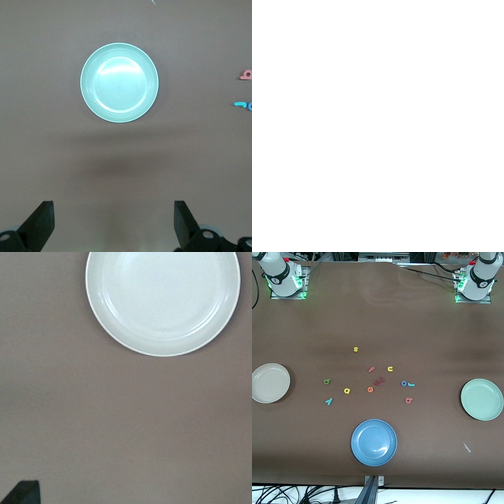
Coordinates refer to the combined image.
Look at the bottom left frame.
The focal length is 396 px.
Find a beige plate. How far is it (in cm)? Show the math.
Location: (161, 278)
Endpoints: (85, 278), (240, 278)
Apparent size = 240 - 85 = 155 px
Actual size ~ 19.9 cm
Depth = focal length * actual size / apparent size = 396 * 19.9 / 155 = 50.8 cm
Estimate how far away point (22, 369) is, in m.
0.562
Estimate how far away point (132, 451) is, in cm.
59.5
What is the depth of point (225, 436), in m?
0.588
